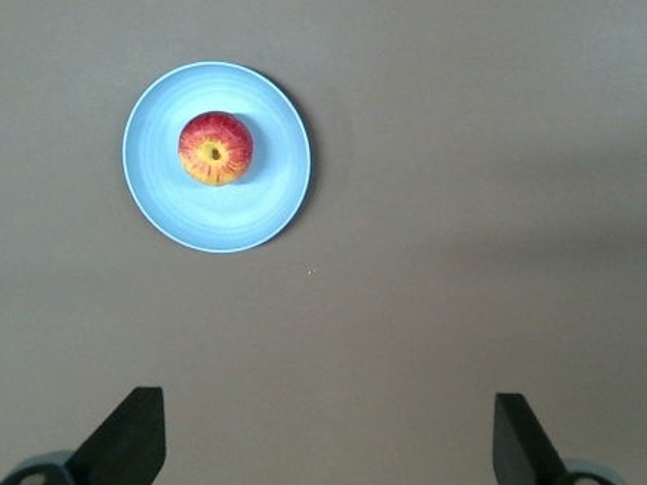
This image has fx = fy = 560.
1. In a smallest-to-largest lineup, would putting the blue plate at x=234, y=217 after the apple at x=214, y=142 be a mistake?
1) yes
2) no
2
2. Would tapping the apple from the left move it closer to the middle of the image?
1) yes
2) no
1
3. A hand reaching in from which edge of the photo is less likely to knock the apple, right or left?
1) right
2) left
1
